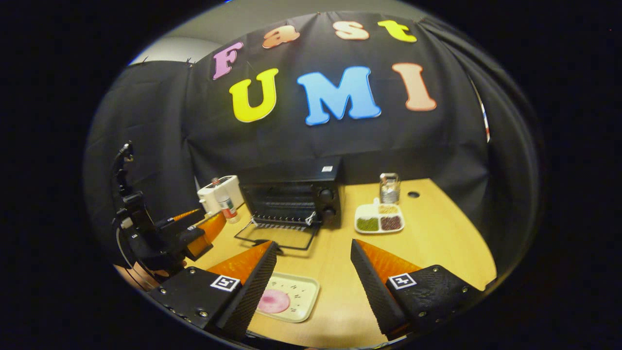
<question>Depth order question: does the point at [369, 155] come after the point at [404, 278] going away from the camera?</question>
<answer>yes</answer>
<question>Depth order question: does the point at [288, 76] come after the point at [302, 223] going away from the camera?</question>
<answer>yes</answer>
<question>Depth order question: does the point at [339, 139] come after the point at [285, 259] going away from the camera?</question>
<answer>yes</answer>
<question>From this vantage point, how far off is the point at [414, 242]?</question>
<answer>around 31.5 cm</answer>
